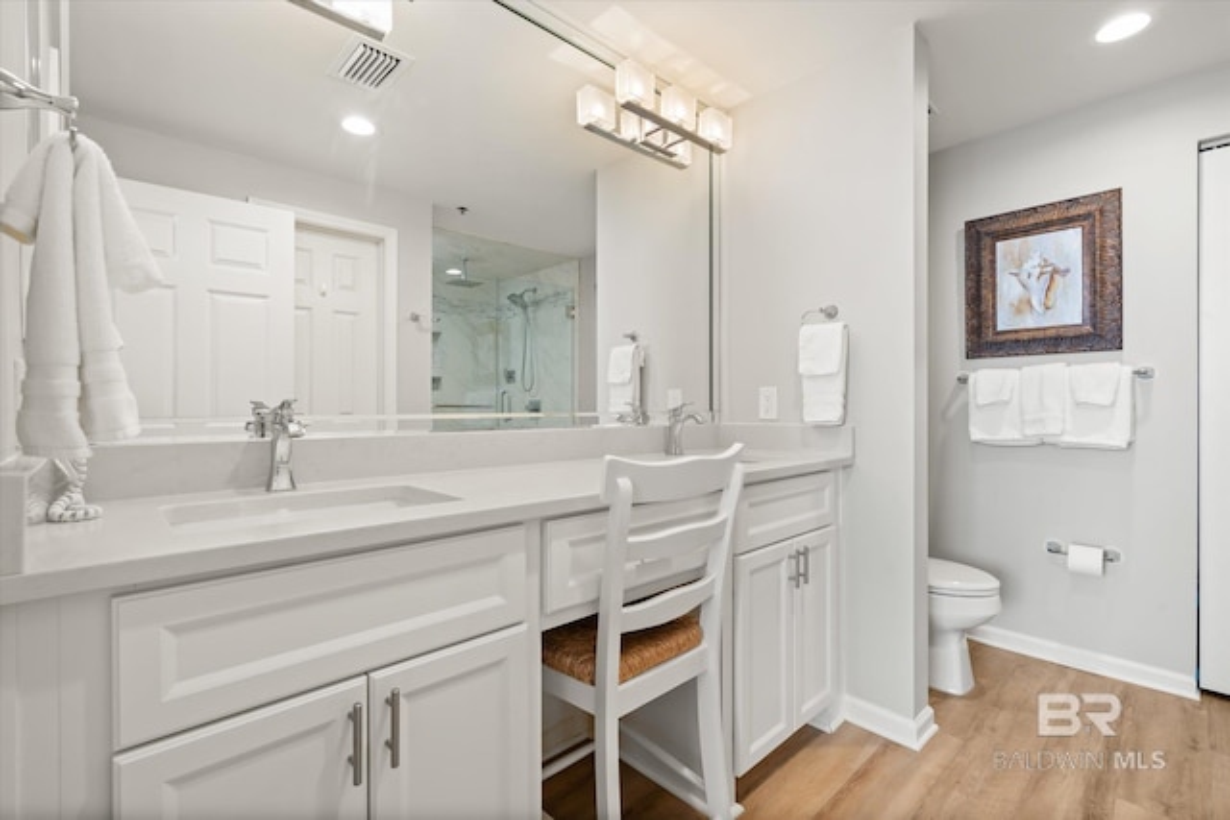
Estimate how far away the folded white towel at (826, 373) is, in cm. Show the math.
Endpoints: (823, 321), (823, 425)
True size ≈ 36.2 cm
Size in the image = 425 − 321 = 104 px
Focal length ≈ 570 px
Depth = focal length × true size ÷ size in the image = 570 × 36.2 ÷ 104 = 198.4 cm
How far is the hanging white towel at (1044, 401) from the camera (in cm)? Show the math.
Endpoints: (1043, 364), (1043, 441)
True size ≈ 31.6 cm
Size in the image = 441 − 364 = 77 px
Depth = focal length × true size ÷ size in the image = 570 × 31.6 ÷ 77 = 233.9 cm
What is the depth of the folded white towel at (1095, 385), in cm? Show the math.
Endpoints: (1068, 382), (1119, 382)
True size ≈ 19.7 cm
Size in the image = 1119 − 1068 = 51 px
Depth = focal length × true size ÷ size in the image = 570 × 19.7 ÷ 51 = 220.2 cm
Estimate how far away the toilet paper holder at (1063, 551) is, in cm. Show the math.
Endpoints: (1044, 546), (1120, 557)
True size ≈ 30.5 cm
Size in the image = √((1120 − 1044)² + (557 − 546)²) = 77 px
Depth = focal length × true size ÷ size in the image = 570 × 30.5 ÷ 77 = 225.8 cm
